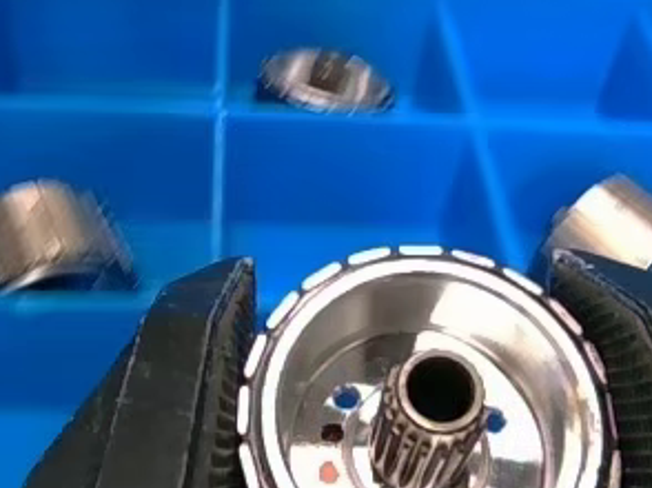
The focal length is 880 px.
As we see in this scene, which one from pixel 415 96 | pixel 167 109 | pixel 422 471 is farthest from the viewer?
pixel 415 96

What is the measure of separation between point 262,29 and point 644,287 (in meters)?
0.148

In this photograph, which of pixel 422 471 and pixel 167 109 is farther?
pixel 167 109

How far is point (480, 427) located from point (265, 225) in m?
0.123

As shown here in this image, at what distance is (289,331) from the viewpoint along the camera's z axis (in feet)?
0.277

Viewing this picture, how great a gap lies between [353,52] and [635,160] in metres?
0.074

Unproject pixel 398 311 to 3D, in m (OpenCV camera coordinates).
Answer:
(0.007, 0.007, 0.090)

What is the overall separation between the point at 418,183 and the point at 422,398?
11.5cm

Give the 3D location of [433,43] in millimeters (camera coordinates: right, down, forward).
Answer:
(27, -49, 212)

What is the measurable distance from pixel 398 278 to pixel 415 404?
0.042 ft

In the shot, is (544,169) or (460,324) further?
(544,169)

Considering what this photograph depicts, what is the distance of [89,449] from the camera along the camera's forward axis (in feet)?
0.224

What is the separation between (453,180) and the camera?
193 mm

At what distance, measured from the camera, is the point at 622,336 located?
83mm

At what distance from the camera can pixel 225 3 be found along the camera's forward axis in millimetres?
203

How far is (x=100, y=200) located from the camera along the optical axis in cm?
18.8

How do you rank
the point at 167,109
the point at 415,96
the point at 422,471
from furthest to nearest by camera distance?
the point at 415,96
the point at 167,109
the point at 422,471

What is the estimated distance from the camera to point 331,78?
8.04 inches

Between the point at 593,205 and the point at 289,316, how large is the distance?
108 millimetres

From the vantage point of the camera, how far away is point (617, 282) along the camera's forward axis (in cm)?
8.7

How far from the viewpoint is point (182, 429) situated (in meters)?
0.069

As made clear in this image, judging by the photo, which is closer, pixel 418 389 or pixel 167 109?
pixel 418 389

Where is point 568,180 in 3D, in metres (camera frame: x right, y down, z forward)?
(0.054, -0.014, 0.193)
